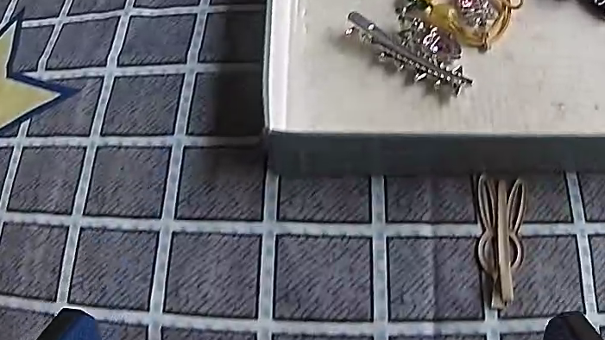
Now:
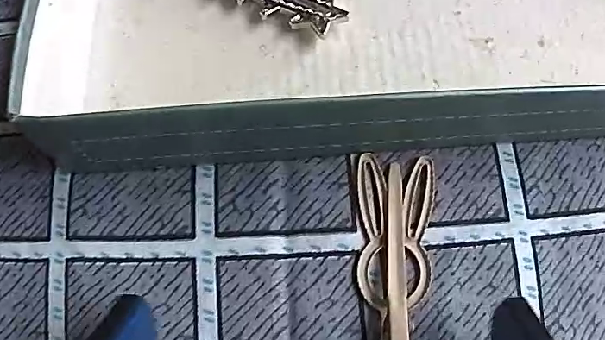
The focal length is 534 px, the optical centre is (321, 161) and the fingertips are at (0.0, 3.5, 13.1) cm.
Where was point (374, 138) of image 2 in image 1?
[489, 164]
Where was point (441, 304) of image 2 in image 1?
[530, 273]
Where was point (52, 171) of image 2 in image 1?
[264, 173]
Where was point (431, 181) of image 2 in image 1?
[524, 194]
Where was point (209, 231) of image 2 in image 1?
[381, 219]
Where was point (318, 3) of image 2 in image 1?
[452, 73]
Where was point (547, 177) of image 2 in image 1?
[599, 196]
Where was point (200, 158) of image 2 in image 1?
[375, 171]
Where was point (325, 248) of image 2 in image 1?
[457, 234]
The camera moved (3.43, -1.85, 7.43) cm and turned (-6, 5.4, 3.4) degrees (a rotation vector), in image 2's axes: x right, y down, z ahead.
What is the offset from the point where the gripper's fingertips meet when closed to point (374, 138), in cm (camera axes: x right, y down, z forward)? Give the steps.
Same point in image 1: (489, 164)
Lens distortion: too large to triangulate
Depth by eye ~ 13.6 cm
Right of the camera = (x - centre x) * depth / focal length = (374 - 321) * 13.6 / 534 = 1.3 cm
Down from the camera = (y - centre y) * depth / focal length = (138 - 161) * 13.6 / 534 = -0.6 cm
From the fingertips = (right, down, depth) - fingertips = (1.3, -0.6, 13.6) - (0.0, 3.5, 13.1) = (1.3, -4.1, 0.5) cm
Between the fingers? no
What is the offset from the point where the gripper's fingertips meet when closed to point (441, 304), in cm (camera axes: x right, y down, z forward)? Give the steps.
Same point in image 1: (530, 273)
Lens distortion: large, but it mostly cancels out here
Without the rotation = (530, 273) rotated by (6, -5.4, -3.4) degrees = (476, 203)
Parallax in y = 203 - 304 = -101 px
Pixels from centre = 203 - 161 = 42 px
Depth = (focal length * move down - pixels from centre * move ahead) / parallax = (534 * (-1.85) - 42 * 7.43) / (-101) = (-987.9 - 312.06) / (-101) = -1299.96 / (-101) = 12.9 cm
Right of the camera ~ 3.0 cm
Down from the camera ~ 3.6 cm
From the fingertips = (right, down, depth) - fingertips = (3.0, 3.6, 12.9) - (0.0, 3.5, 13.1) = (3.0, 0.1, -0.2) cm
Between the fingers? maybe
